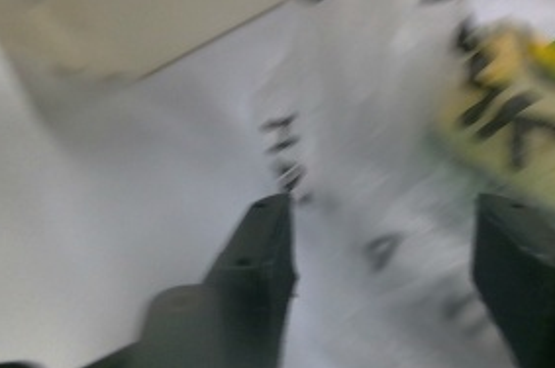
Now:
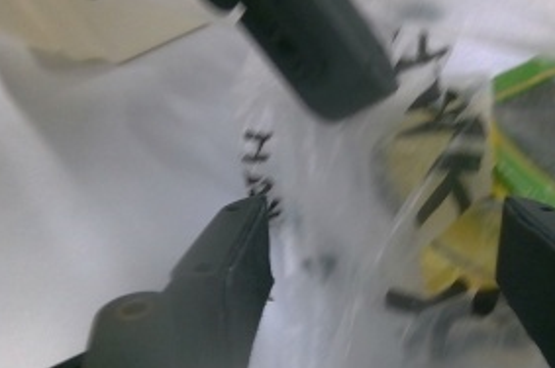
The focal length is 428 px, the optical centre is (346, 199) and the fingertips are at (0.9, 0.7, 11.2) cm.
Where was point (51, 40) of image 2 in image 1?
[75, 58]
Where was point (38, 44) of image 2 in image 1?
[61, 62]
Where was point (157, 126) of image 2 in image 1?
[182, 125]
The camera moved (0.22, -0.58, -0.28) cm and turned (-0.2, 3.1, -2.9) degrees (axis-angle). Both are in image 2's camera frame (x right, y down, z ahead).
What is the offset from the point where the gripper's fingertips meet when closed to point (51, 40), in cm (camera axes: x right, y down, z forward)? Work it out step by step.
Match in image 1: (75, 58)
Lens distortion: small
Corrected for the turn = (75, 58) rotated by (0.2, -3.1, 2.9) degrees = (49, 37)
Shift in y = 37 − 40 = -3 px, too small to triangulate
Depth ≈ 20.3 cm
Right of the camera ≈ -14.1 cm
Down from the camera ≈ -7.7 cm
From the fingertips = (right, down, depth) − fingertips = (-14.1, -7.7, 20.3) − (0.9, 0.7, 11.2) = (-15.0, -8.4, 9.1) cm
Would closing now pinch that exact spot? no
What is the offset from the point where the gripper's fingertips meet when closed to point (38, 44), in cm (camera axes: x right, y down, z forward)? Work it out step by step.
Match in image 1: (61, 62)
Lens distortion: small
Corrected for the turn = (61, 62) rotated by (0.2, -3.1, 2.9) degrees = (34, 40)
Shift in x = 34 − 38 = -4 px, too small to triangulate
Depth ≈ 20.9 cm
Right of the camera ≈ -15.2 cm
Down from the camera ≈ -7.7 cm
From the fingertips = (right, down, depth) − fingertips = (-15.2, -7.7, 20.9) − (0.9, 0.7, 11.2) = (-16.1, -8.4, 9.7) cm
Would closing now pinch that exact spot? no
